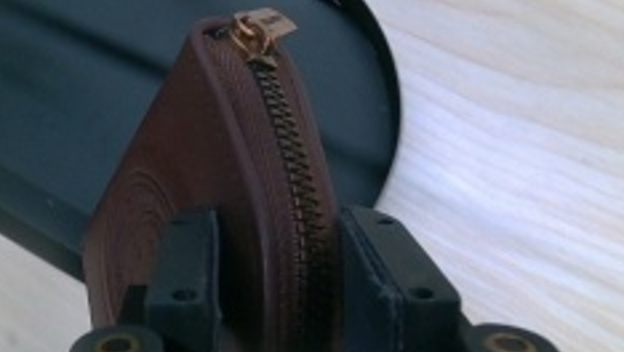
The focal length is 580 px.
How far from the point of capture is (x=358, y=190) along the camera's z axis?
0.792 feet

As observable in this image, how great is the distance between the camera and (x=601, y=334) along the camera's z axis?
9.13 inches

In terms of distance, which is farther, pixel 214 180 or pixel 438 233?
pixel 438 233

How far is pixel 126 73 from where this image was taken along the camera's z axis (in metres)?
0.252

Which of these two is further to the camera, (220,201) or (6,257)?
(6,257)

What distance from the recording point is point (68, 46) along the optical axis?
0.255m

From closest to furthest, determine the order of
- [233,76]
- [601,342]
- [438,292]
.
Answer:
1. [438,292]
2. [233,76]
3. [601,342]

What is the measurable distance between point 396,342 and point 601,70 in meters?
0.201

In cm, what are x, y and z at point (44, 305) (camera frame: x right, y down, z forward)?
(-12.1, 5.8, 24.5)

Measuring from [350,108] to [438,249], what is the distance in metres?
0.067

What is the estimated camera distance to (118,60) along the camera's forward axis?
253 mm

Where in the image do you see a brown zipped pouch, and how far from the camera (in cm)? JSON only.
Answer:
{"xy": [222, 193], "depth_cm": 11.6}

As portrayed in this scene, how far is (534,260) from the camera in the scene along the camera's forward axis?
23.6cm

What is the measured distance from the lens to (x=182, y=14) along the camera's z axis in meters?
0.253

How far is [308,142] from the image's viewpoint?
113mm

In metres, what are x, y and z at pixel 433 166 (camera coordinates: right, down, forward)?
(0.047, -0.003, 0.242)

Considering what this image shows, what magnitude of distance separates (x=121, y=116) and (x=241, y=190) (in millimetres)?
162
